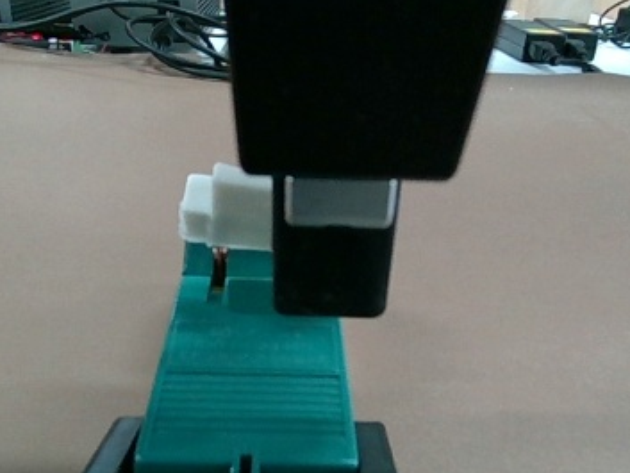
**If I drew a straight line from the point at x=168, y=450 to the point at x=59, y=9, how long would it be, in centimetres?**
68.9 cm

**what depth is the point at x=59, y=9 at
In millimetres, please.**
714 mm

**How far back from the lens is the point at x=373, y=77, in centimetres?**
9.6 cm

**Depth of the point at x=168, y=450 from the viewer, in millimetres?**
132 mm

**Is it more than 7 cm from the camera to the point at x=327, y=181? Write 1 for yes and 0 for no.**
1

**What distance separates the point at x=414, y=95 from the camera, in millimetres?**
98 mm

